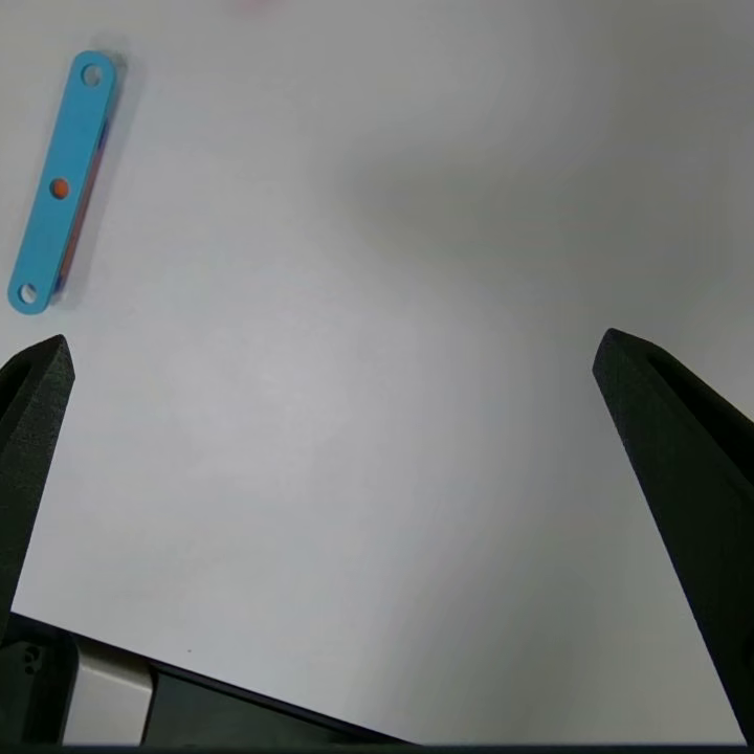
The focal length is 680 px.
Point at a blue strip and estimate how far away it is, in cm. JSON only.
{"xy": [88, 101], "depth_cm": 29.5}
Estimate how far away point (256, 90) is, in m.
0.295
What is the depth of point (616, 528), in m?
0.307
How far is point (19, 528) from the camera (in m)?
0.100
